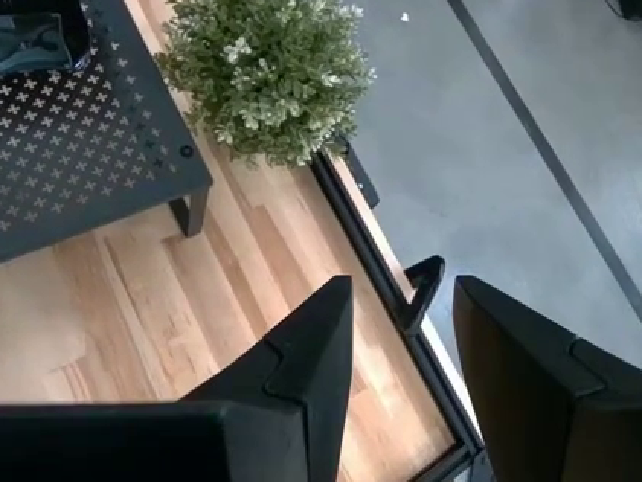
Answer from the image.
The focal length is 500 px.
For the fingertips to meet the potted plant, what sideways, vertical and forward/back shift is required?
9.3 centimeters to the left / 3.1 centimeters up / 33.1 centimeters forward
